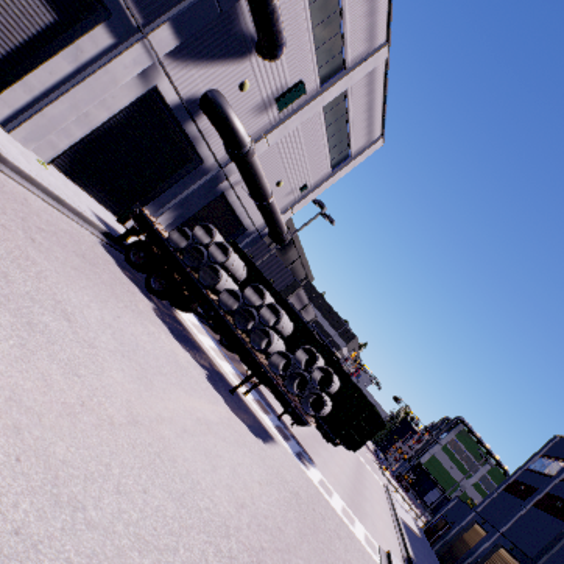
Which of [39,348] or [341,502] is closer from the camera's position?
[39,348]

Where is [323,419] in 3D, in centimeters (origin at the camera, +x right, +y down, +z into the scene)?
(186, 600, 2095)

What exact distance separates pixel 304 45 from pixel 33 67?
10.4 metres

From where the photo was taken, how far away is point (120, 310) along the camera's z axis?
1329 cm

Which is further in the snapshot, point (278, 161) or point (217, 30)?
point (278, 161)

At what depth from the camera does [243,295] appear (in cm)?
1770

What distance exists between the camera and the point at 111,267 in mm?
16262

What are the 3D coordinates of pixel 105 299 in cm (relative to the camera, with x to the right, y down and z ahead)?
(-409, 53, 1285)

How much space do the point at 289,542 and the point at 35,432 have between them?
649 cm

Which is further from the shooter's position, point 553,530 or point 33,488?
point 553,530

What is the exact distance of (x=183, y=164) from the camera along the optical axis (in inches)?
913

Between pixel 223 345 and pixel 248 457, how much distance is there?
443 inches

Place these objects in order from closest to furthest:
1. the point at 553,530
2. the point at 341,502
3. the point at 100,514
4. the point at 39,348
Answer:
the point at 100,514
the point at 39,348
the point at 341,502
the point at 553,530

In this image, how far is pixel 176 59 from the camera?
18.4m

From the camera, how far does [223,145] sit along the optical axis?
2209 centimetres

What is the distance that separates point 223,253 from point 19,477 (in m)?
14.5

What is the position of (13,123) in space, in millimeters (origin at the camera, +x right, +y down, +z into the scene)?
(-7505, -4394, 16554)

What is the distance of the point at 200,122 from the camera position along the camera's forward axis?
841 inches

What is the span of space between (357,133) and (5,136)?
19.3 metres

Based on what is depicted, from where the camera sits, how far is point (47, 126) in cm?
1711

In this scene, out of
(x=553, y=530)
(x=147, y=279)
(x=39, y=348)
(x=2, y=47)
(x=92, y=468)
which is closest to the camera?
(x=92, y=468)

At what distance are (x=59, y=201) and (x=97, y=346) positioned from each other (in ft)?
25.6

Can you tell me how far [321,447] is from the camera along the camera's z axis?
27617mm
